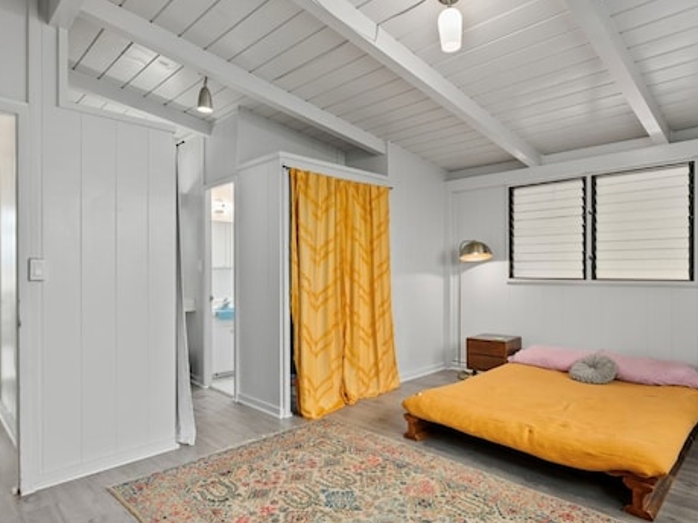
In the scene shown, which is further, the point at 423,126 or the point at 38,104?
the point at 423,126

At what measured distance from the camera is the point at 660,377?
135 inches

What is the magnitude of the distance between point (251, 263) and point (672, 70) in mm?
3543

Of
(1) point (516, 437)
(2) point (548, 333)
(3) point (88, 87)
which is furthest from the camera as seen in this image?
(2) point (548, 333)

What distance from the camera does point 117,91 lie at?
3.99m

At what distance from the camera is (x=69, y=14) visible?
2594 millimetres

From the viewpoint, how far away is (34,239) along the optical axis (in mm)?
2601

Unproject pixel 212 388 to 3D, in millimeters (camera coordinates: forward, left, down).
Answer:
(4655, 1413, 1326)

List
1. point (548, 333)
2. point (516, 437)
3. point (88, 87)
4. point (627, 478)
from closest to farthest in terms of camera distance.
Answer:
point (627, 478)
point (516, 437)
point (88, 87)
point (548, 333)

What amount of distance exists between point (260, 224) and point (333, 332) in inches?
46.4

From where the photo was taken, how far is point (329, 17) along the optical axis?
250 centimetres

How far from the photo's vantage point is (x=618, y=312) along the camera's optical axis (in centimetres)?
419

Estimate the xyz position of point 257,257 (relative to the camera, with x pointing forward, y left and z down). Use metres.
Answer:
(4.02, 0.81, -0.03)

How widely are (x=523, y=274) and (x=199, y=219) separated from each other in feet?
11.8

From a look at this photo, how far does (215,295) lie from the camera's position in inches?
226

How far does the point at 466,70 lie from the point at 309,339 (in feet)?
8.12

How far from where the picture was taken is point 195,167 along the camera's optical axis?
16.2 ft

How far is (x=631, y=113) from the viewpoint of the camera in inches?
144

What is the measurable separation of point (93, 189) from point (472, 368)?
149 inches

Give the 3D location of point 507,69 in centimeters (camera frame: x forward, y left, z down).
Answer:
(316, -113, -136)

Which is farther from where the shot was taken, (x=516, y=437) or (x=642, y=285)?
(x=642, y=285)

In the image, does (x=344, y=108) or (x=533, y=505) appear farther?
(x=344, y=108)

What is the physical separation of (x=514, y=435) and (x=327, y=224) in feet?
7.79
